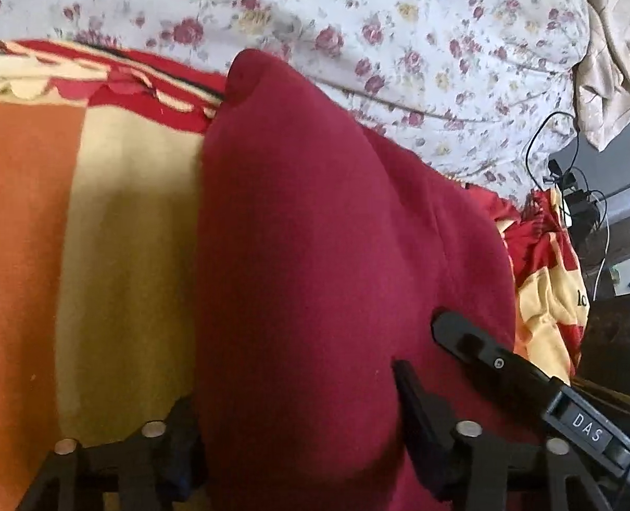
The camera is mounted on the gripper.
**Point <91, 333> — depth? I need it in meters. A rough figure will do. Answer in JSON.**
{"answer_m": 0.10}

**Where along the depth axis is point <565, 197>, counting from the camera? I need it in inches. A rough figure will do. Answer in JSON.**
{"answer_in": 25}

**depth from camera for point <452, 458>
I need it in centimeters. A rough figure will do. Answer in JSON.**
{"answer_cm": 6}

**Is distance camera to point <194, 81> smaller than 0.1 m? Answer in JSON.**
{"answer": false}

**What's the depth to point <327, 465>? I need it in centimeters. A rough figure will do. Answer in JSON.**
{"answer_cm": 7}

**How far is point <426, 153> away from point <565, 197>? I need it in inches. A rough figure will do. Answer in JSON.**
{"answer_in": 22}

